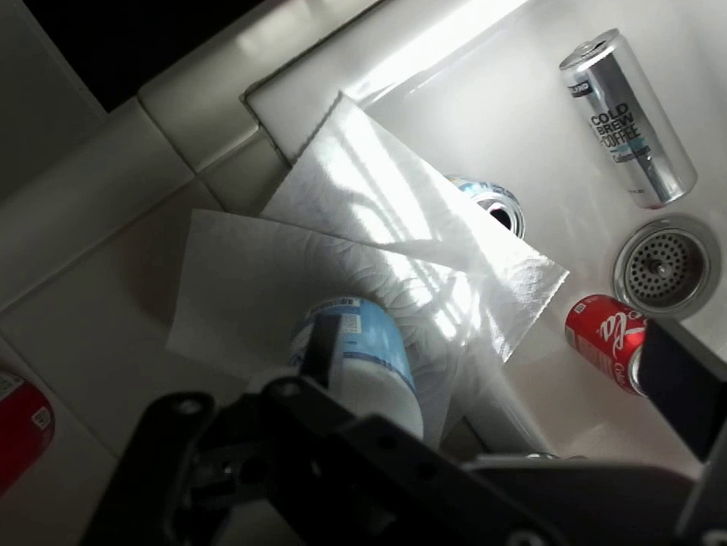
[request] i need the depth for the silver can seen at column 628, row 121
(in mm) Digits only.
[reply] 475
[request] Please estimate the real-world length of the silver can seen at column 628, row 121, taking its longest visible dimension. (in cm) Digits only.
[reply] 16.5
